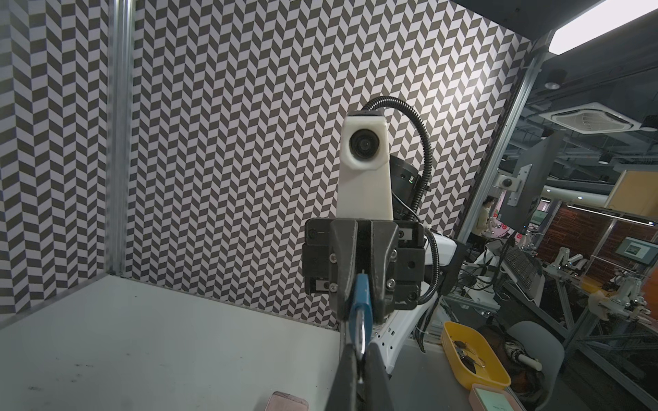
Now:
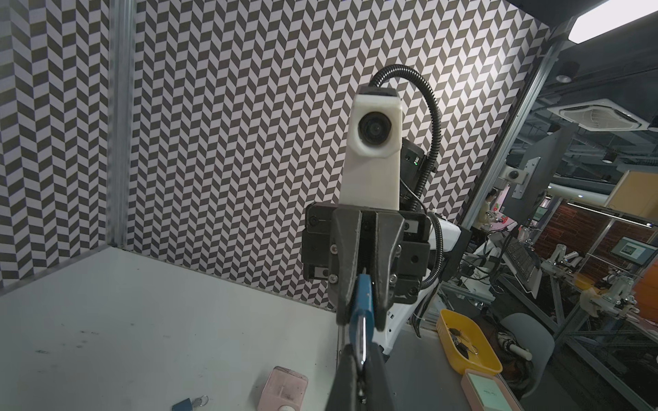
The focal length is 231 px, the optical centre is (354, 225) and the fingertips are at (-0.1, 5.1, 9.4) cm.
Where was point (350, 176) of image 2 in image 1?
[345, 188]
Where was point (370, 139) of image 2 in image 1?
[361, 154]
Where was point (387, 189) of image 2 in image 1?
[380, 201]
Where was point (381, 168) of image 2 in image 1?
[373, 179]
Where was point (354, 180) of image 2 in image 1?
[349, 192]
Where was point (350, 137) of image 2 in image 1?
[343, 152]
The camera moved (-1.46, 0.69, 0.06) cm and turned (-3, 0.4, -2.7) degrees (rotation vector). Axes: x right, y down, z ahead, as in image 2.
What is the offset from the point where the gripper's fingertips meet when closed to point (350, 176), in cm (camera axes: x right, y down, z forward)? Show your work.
Same point in image 1: (345, 188)
Lens distortion: small
Corrected for the turn = (345, 188) rotated by (3, -0.4, 2.7) degrees = (345, 175)
Disparity in x = 345 - 350 = -5 px, too small to triangulate
Depth ≈ 18.1 cm
Right of the camera ≈ -0.3 cm
Down from the camera ≈ -3.6 cm
From the fingertips = (right, down, depth) - fingertips = (-0.3, -3.6, 18.1) - (-0.1, 5.1, 9.4) = (-0.2, -8.7, 8.7) cm
Between the fingers? no
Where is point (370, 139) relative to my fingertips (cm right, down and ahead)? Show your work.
Same point in image 1: (361, 154)
Lens distortion: small
Corrected for the turn = (361, 154) rotated by (3, -0.4, 2.7) degrees = (363, 141)
Disparity in x = 363 - 370 = -7 px, too small to triangulate
Depth ≈ 16.1 cm
Right of the camera ≈ 1.1 cm
Down from the camera ≈ -5.7 cm
From the fingertips = (right, down, depth) - fingertips = (1.1, -5.7, 16.1) - (-0.1, 5.1, 9.4) = (1.2, -10.8, 6.7) cm
Between the fingers? no
